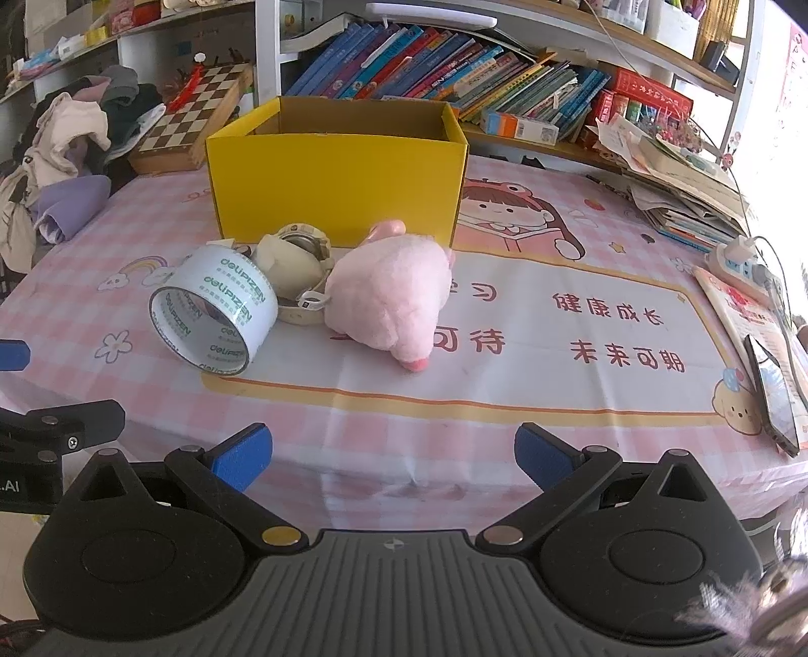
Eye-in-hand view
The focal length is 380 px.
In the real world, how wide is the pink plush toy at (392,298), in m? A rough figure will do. Best guess: 0.07 m.
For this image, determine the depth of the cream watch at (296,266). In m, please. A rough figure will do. About 0.28 m from the camera.
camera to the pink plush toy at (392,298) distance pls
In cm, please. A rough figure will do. Roughly 22 cm from the viewpoint.
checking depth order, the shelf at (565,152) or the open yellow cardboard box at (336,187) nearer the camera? Going with the open yellow cardboard box.
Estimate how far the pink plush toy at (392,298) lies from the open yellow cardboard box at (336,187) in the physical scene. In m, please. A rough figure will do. About 0.15 m.
